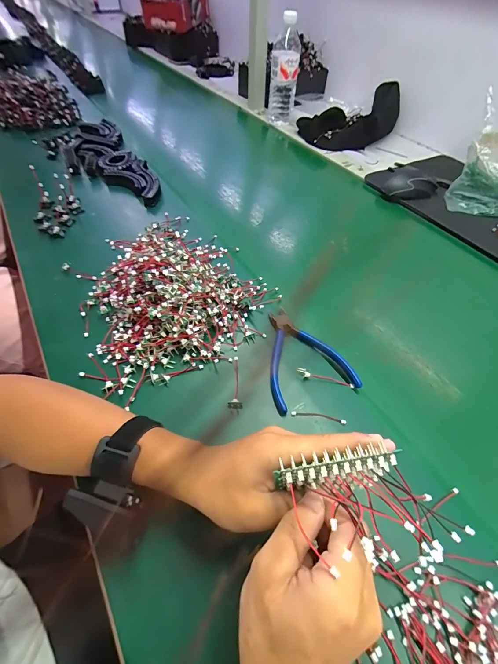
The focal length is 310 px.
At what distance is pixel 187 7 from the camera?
53.96 inches

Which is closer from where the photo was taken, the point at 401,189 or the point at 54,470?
the point at 54,470

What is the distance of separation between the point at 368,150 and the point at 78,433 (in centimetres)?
90.3

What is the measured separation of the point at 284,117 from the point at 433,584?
41.70 inches

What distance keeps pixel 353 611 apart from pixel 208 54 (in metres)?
1.88

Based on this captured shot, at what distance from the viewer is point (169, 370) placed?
0.37m

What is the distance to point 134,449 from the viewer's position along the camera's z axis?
0.25 meters

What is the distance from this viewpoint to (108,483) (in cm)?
25.9

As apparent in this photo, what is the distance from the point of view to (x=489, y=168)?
0.60 metres

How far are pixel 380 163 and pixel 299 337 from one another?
625 mm

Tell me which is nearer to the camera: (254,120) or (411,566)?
(411,566)

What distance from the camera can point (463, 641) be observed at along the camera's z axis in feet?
0.75

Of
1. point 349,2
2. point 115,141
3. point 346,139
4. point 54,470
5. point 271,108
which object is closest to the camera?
point 54,470

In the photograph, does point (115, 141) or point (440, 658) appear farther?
point (115, 141)

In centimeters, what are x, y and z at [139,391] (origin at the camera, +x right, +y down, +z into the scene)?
(-12.5, 6.8, 35.6)

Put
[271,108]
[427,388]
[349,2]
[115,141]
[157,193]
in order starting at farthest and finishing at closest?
[349,2] > [271,108] > [115,141] > [157,193] > [427,388]

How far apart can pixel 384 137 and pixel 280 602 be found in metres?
1.05

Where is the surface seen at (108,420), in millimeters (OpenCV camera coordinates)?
(-140, 87, 309)

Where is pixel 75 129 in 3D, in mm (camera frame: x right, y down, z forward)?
(-424, -494, 761)

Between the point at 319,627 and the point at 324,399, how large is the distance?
0.24 metres

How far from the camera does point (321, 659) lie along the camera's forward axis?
157mm

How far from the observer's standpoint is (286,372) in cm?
38.1

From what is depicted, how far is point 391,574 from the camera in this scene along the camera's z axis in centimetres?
25.5
